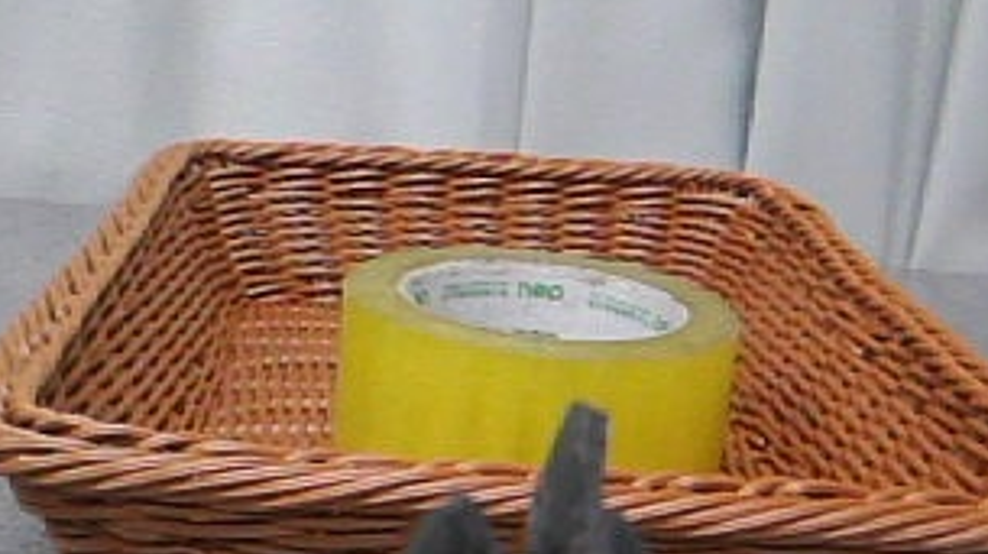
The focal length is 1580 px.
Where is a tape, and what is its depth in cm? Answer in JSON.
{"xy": [468, 351], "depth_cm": 39.3}
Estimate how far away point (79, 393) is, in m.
0.37
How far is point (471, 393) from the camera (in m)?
0.40
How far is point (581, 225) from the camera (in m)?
0.62
